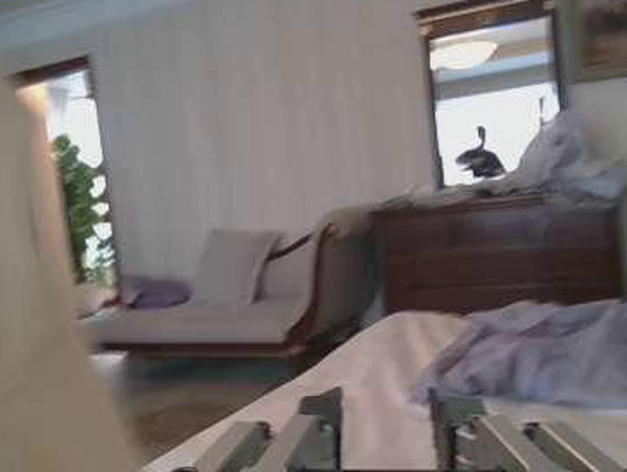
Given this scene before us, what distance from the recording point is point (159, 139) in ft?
14.699

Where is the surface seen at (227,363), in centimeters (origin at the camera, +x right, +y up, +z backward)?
(-50.9, -76.4, -405.9)

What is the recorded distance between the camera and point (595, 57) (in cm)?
322.4

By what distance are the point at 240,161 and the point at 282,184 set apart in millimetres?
319

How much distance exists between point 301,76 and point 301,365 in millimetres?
1677

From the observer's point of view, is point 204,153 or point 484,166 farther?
point 204,153

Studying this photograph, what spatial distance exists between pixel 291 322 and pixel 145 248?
1689 mm

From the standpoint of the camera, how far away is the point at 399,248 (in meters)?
3.298

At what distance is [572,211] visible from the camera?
114.18 inches

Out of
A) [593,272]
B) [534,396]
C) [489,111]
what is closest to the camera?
[534,396]

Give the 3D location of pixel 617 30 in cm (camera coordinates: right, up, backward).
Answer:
(145.0, 98.1, -316.2)

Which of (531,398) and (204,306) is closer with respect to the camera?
(531,398)

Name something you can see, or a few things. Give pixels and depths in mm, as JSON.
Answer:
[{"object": "small grey-blue garment", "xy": [569, 351], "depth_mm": 1098}]

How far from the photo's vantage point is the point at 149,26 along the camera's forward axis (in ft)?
14.442

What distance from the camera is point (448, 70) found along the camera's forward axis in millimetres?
3529

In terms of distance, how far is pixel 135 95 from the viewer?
14.846 feet

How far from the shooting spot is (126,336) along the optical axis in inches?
150.16

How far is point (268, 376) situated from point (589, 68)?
7.515ft
